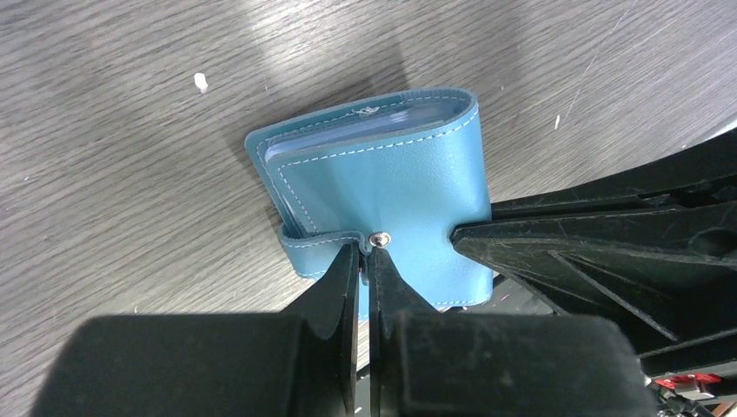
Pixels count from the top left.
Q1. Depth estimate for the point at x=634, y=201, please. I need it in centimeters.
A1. 12.1 centimeters

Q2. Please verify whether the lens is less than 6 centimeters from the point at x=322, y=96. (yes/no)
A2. No

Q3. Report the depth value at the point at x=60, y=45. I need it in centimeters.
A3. 9.9 centimeters

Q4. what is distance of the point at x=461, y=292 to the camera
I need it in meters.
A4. 0.170 meters

